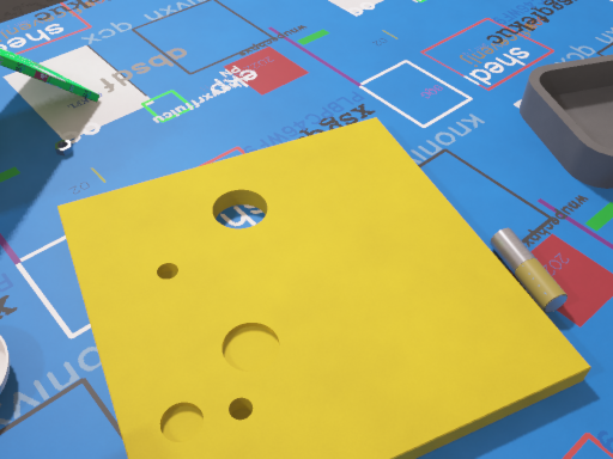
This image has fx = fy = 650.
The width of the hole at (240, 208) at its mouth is 31 mm.
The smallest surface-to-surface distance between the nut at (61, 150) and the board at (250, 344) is 57 mm.
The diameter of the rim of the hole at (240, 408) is 11 mm.
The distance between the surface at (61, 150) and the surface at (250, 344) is 194 mm.
